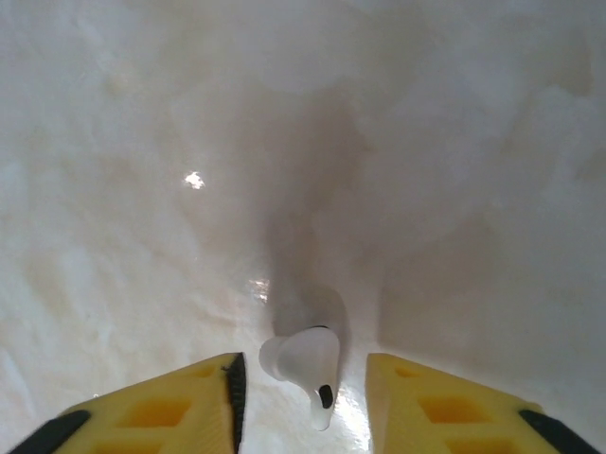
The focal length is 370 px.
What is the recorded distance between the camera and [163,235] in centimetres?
11.3

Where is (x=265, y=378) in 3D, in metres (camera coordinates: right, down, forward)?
(-0.012, 0.045, 0.114)

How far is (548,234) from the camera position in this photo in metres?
0.09

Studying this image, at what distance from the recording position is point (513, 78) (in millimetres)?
81

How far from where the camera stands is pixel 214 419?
6.6 cm

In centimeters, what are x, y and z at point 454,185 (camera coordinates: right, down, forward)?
(3.6, -1.1, 8.9)

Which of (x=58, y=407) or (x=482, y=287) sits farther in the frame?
(x=58, y=407)

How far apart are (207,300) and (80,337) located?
0.182 feet

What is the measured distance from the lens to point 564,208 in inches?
3.29

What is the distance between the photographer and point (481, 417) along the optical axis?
0.210 ft

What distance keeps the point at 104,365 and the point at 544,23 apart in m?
0.16

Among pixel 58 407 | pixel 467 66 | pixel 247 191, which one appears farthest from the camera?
pixel 58 407

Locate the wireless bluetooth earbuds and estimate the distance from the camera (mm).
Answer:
(305, 362), 93 mm

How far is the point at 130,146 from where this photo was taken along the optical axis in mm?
110

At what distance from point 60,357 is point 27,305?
2.2 centimetres

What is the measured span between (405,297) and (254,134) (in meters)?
0.06

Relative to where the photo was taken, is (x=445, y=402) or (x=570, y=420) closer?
(x=445, y=402)

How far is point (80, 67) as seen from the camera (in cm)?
10.9
